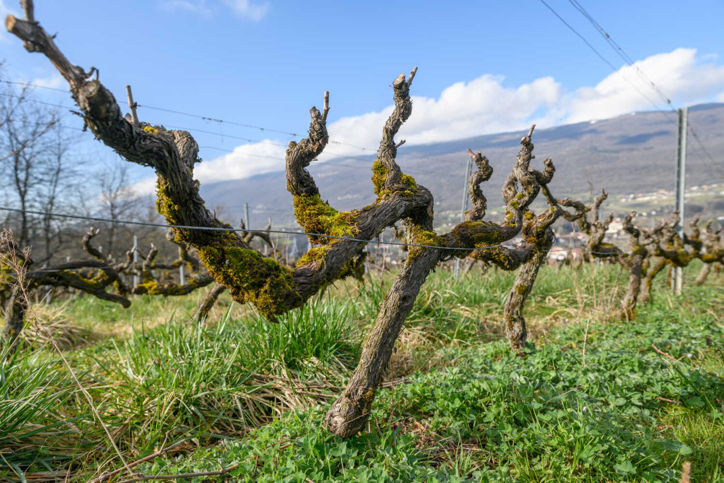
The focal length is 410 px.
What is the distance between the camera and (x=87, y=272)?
1077 centimetres

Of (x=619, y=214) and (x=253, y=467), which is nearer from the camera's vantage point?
(x=253, y=467)

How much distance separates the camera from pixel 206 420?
3.59 m

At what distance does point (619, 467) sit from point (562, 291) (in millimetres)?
7101

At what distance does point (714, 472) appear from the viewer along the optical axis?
241 centimetres

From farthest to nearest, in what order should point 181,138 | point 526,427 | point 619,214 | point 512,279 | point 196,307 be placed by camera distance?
point 619,214, point 512,279, point 196,307, point 526,427, point 181,138

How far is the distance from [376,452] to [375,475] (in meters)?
0.43

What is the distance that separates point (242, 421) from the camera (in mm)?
3607

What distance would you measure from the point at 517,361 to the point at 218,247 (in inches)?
124

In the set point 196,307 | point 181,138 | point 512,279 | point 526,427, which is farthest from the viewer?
point 512,279

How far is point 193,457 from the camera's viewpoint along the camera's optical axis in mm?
2812

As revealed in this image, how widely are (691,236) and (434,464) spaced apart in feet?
40.7

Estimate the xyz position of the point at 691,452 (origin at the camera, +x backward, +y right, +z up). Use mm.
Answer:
(-2605, 2081, -1332)

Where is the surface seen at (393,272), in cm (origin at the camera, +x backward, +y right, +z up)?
(-778, 59, -59)

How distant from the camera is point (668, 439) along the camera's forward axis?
2.54 meters

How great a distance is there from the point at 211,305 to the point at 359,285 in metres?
2.30

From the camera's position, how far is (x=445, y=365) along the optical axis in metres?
4.64

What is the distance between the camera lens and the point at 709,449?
2680mm

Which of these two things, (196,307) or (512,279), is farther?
(512,279)

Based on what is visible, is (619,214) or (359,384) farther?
(619,214)

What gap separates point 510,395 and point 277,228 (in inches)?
390

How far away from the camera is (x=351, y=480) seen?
87.1 inches

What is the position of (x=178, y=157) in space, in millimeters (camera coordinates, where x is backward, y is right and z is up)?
(-1896, -841, 387)
